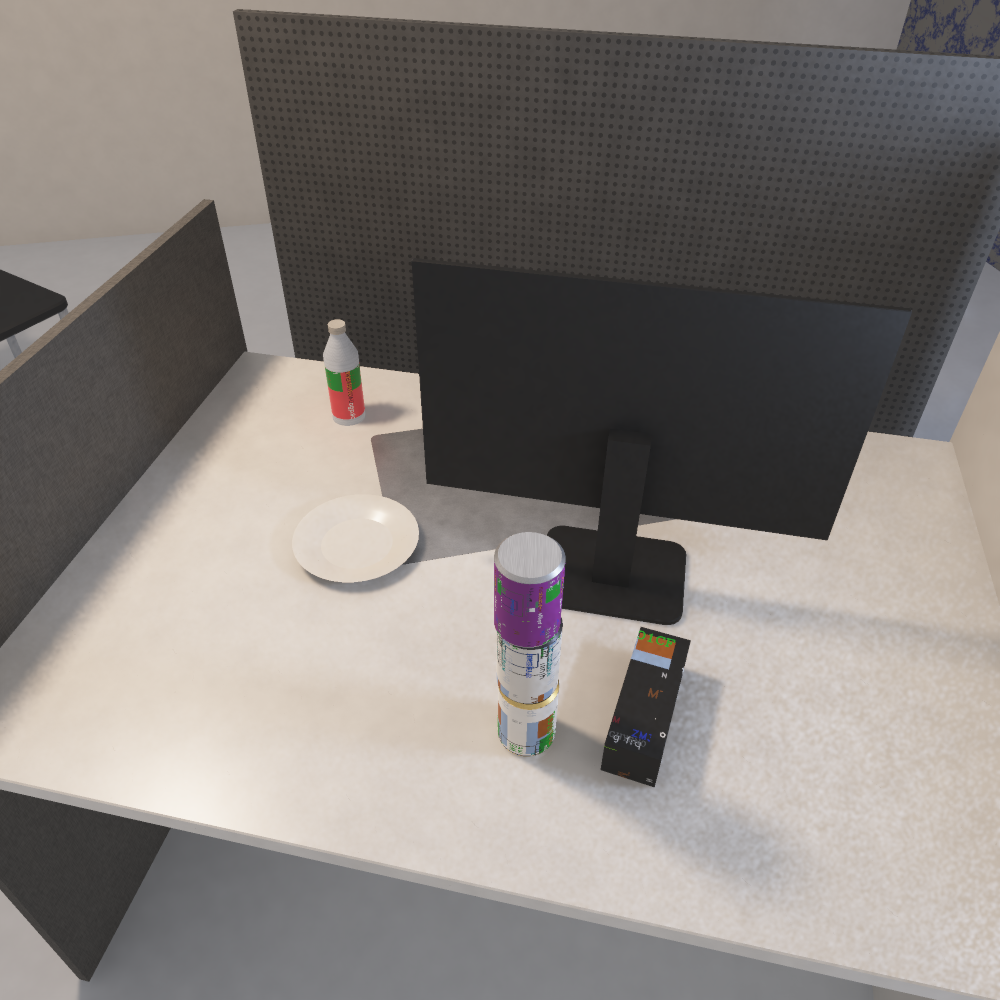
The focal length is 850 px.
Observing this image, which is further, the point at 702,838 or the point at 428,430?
the point at 428,430

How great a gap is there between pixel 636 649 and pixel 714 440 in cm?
29.1

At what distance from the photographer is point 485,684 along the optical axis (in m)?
1.152

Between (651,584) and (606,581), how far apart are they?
6.8cm

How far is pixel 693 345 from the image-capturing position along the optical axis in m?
1.014

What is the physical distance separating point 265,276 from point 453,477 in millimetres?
2665

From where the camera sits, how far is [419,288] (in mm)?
1039

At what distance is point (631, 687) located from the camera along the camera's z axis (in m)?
1.074

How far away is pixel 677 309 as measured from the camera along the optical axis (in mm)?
988

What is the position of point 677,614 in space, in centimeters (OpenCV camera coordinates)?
(25.8, 16.6, 123.3)

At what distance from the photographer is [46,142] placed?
139.12 inches

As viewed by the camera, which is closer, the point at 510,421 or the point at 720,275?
the point at 510,421

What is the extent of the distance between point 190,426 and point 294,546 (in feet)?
1.379

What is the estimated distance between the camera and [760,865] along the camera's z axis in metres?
0.969

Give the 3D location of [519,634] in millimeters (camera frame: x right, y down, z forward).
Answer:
(21, 143, 905)

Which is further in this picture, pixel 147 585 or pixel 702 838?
pixel 147 585

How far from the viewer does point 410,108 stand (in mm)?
1621
